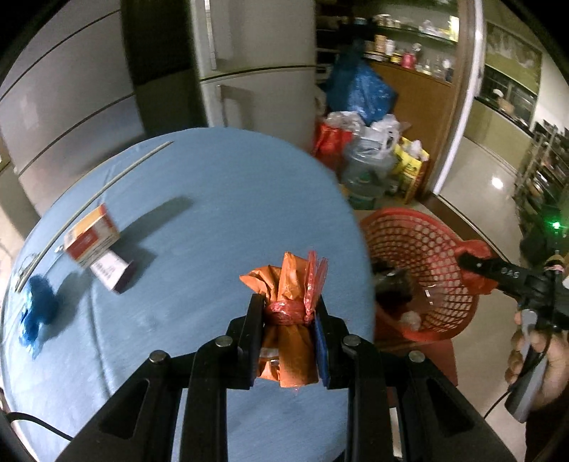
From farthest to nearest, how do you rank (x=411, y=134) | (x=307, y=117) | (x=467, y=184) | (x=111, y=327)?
(x=467, y=184), (x=411, y=134), (x=307, y=117), (x=111, y=327)

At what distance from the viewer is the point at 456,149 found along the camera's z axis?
3.145 ft

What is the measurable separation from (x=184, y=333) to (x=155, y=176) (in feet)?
1.09

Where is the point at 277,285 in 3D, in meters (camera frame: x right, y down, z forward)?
(-0.004, 0.022, 0.115)

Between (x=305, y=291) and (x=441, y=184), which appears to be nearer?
(x=305, y=291)

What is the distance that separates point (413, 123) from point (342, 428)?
138.3 centimetres

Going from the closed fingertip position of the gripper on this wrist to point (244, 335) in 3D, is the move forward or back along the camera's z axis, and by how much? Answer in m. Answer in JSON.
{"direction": "back", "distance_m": 0.053}

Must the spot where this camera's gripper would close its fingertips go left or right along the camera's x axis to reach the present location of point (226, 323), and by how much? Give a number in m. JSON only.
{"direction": "left", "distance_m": 0.054}

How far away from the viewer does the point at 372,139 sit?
99.8 cm

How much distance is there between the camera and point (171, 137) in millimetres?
503

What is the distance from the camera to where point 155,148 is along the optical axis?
1.535 feet

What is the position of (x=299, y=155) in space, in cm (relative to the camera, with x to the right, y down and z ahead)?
(2.8, -16.1, 37.5)

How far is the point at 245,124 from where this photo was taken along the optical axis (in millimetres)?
784

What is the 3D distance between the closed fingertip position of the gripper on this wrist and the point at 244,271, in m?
0.10

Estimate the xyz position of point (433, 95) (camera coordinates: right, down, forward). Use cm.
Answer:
(79.2, -79.0, 74.9)

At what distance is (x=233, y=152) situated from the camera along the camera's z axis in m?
0.40

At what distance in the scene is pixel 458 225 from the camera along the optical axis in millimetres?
1086

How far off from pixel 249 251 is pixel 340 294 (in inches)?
4.25

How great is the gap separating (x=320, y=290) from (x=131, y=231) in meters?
0.30

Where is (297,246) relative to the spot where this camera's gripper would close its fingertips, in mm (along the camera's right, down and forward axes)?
(15, -31, 113)

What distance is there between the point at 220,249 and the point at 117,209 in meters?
0.25

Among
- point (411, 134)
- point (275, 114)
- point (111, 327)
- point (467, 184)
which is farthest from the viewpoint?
point (467, 184)

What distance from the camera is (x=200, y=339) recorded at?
0.589 ft

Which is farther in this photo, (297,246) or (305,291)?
(297,246)

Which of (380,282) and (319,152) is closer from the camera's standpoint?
(380,282)

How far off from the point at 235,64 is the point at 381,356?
34.96 inches

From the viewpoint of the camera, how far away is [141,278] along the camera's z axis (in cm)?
22.1
